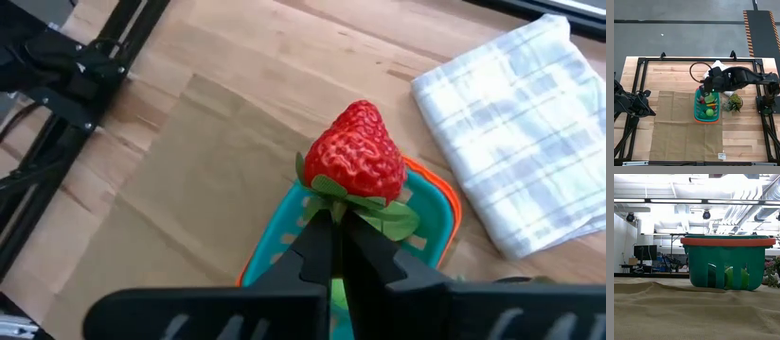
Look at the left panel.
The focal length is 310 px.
Q1. pixel (259, 254) vs pixel (373, 117), which is further away
A1. Pixel (259, 254).

Q2. Tell me the distance from the viewpoint to the red toy strawberry near (358, 155).
A2. Approximately 4 inches.

Q3. What depth does the camera see pixel (554, 152) at?
A3. Approximately 14 inches.

